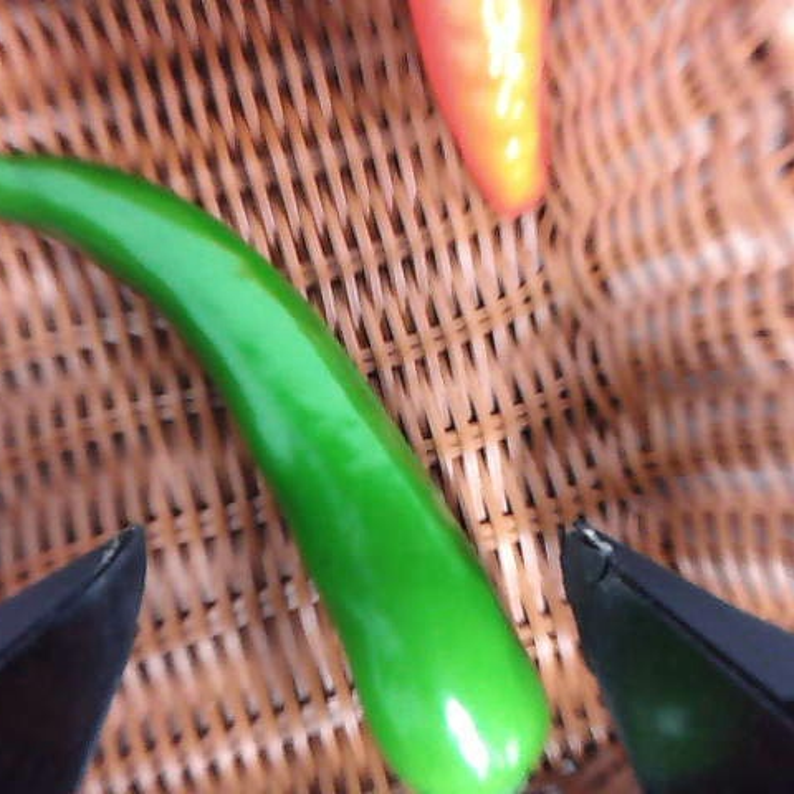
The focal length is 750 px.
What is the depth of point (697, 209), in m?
0.13
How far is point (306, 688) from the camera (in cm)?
15.3
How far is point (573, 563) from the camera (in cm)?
11.4
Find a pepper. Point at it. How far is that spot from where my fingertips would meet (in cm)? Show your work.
Where the fingertips would meet: pixel (357, 549), depth: about 13.3 cm
Pepper: pixel (295, 422), depth: about 13.0 cm
Ahead = object depth - fingertip depth = 13.0 - 13.3 = -0.3 cm
Right of the fingertips: about -1.1 cm
Down from the fingertips: about -2.3 cm
Distance = sqrt(ahead^2 + right^2 + down^2) = sqrt((-0.3)^2 + (-1.1)^2 + (-2.3)^2) = 2.6 cm
